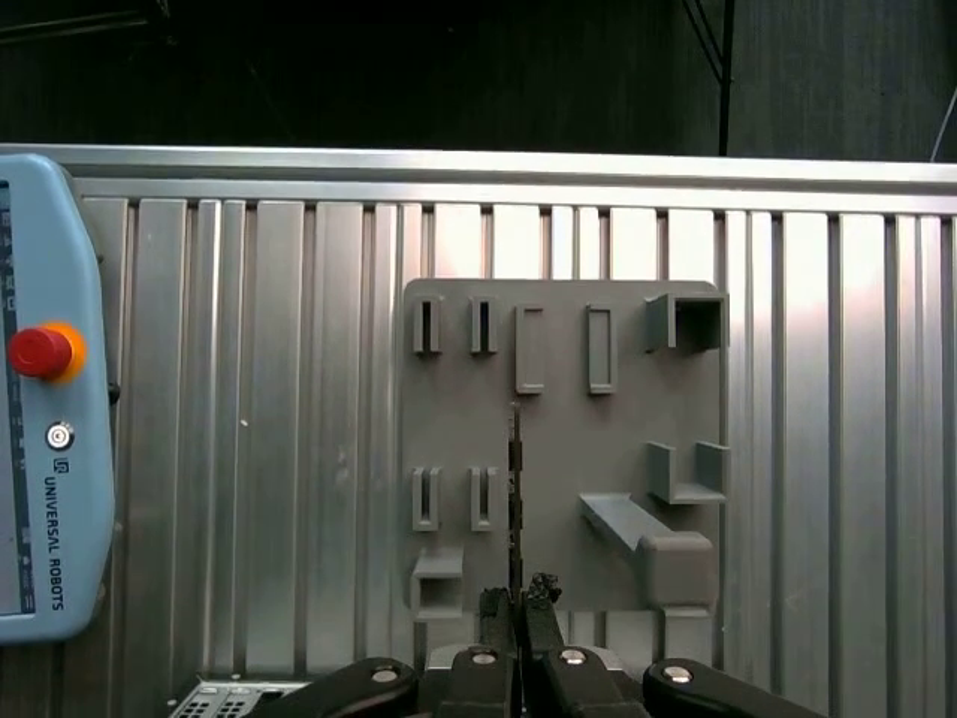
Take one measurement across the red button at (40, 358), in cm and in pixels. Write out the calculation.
Actual span: about 2.8 cm
Opposite edges: (40, 328), (40, 377)
Apparent span = 377 - 328 = 49 px
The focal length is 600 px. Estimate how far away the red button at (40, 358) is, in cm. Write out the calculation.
Distance = focal length * actual span / apparent span = 600 * 2.8 / 49 = 34.3 cm
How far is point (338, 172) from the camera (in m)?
0.397
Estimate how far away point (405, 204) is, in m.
0.398
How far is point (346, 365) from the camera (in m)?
0.392
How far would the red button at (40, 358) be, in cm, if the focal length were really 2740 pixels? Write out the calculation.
Distance = focal length * actual span / apparent span = 2740 * 2.8 / 49 = 156.6 cm
